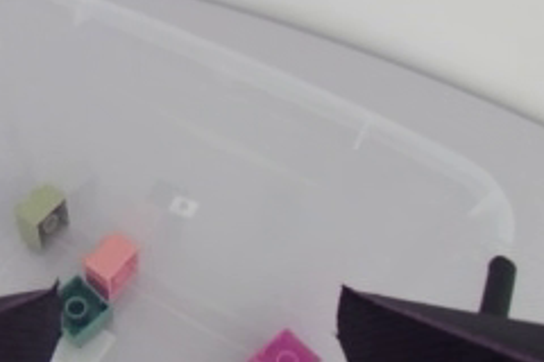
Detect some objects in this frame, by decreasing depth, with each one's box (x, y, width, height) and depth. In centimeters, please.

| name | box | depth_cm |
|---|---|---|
| olive green toy brick | [16, 186, 52, 65] | 32.2 |
| dark teal toy brick | [59, 276, 52, 70] | 29.0 |

